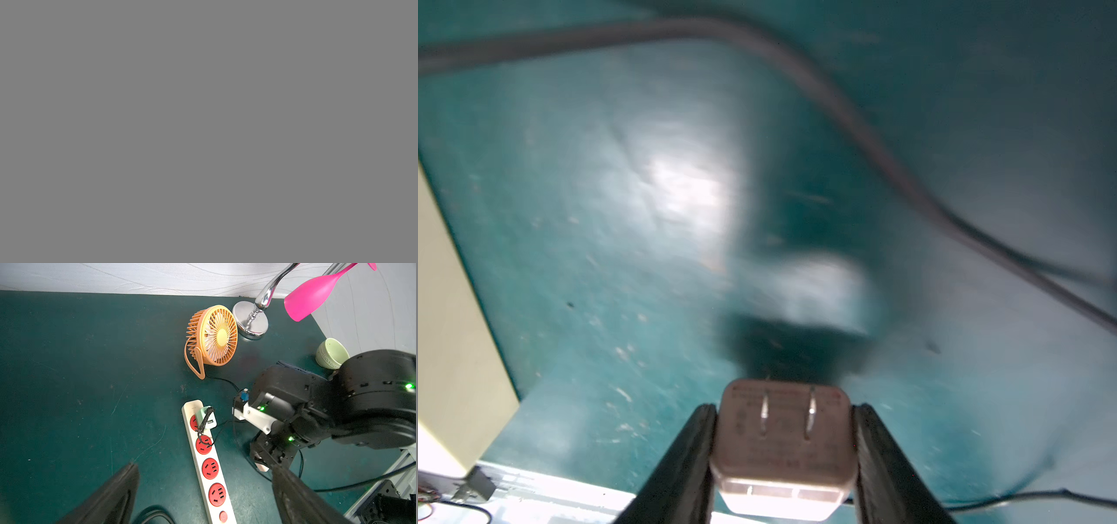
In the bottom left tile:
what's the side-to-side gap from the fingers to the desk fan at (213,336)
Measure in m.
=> My estimate is 0.017 m to the right.
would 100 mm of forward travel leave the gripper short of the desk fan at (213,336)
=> yes
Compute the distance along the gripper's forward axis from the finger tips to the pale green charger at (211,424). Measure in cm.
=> Estimated 15.6 cm.
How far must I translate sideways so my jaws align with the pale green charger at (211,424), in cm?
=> That's 1.1 cm to the right.
